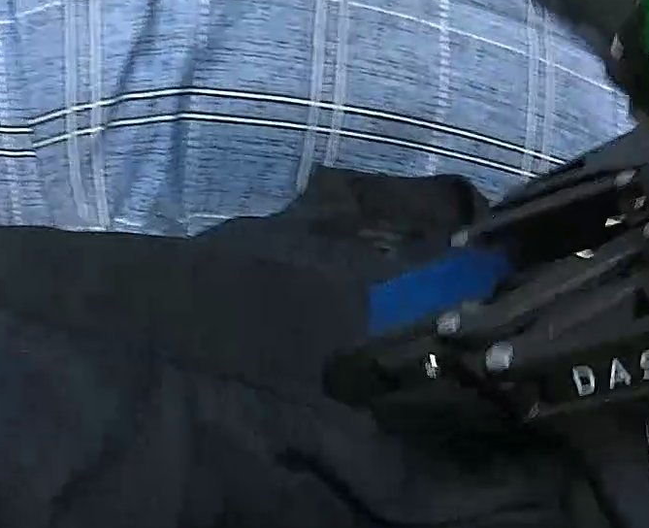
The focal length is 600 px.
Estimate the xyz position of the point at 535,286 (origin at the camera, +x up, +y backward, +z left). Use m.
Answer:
(-0.004, -0.154, -0.057)

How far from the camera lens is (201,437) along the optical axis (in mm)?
173

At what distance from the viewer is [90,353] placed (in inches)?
7.23

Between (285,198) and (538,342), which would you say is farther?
(285,198)

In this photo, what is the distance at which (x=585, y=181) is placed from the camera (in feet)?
0.620

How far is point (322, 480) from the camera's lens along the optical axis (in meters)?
0.174

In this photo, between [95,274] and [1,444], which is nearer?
[1,444]

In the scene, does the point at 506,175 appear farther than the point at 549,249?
Yes

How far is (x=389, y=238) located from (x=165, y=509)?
0.227 meters

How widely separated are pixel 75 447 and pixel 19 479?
1.9cm

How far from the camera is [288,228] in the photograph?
327mm

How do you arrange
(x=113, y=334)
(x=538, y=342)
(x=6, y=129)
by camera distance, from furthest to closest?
(x=6, y=129) > (x=113, y=334) > (x=538, y=342)

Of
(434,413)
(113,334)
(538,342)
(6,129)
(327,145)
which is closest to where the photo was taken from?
(538,342)

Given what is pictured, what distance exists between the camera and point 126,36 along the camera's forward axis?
32.0 cm

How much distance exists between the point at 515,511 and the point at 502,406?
0.064m

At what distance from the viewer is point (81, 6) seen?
30.9 centimetres

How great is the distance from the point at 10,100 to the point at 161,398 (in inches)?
9.28

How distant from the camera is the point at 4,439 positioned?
0.151m

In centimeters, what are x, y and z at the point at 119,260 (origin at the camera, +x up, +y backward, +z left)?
(0.3, -21.5, 7.6)

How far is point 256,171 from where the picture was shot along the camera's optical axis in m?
0.371

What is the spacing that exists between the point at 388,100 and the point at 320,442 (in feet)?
0.833

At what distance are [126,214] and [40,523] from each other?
0.827 ft

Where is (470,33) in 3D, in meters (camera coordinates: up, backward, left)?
(0.158, -0.378, -0.103)
